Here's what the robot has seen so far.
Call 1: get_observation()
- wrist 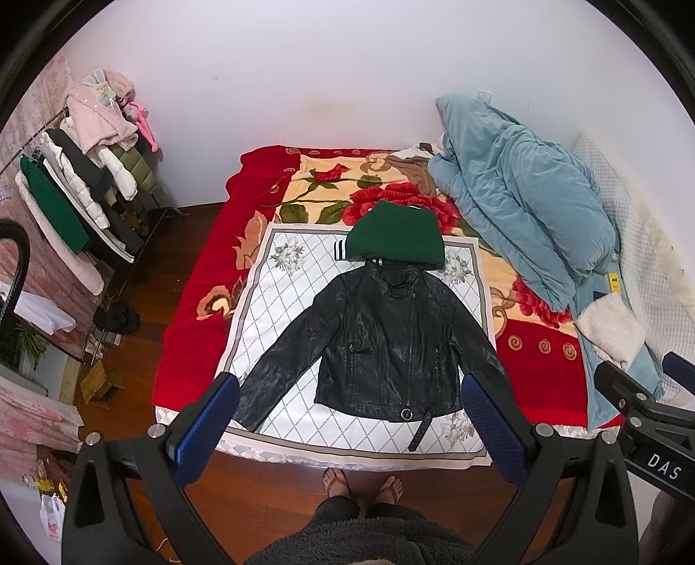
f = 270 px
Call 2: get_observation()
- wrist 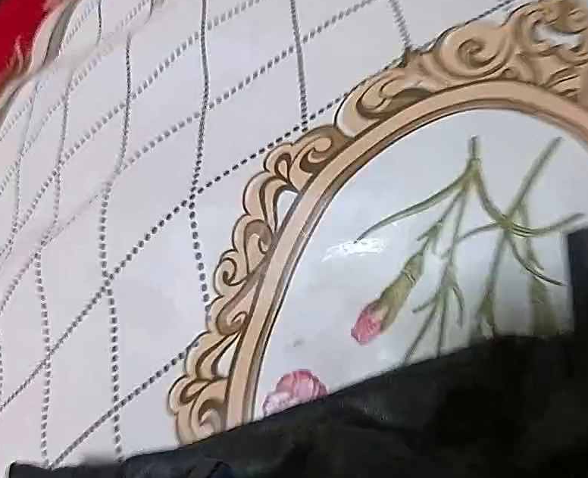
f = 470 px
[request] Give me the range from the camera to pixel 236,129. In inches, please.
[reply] Roughly 8.8 inches.
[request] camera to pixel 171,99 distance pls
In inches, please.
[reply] Roughly 9.7 inches.
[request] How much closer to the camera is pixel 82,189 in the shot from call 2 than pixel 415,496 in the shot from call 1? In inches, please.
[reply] 20.9 inches.
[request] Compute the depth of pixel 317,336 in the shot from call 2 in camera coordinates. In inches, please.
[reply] Roughly 7.0 inches.
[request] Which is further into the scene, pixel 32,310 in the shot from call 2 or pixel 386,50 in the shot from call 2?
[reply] Pixel 32,310 in the shot from call 2.
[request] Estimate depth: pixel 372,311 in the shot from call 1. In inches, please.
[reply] Roughly 28.9 inches.
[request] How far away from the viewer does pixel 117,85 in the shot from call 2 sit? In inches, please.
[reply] Roughly 10.6 inches.
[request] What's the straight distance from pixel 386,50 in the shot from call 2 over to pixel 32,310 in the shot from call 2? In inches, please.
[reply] Roughly 9.8 inches.
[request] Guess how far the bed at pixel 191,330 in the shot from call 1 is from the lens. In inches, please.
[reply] Roughly 29.8 inches.
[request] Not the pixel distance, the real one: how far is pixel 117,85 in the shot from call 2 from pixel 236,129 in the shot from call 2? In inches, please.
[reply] Roughly 4.2 inches.
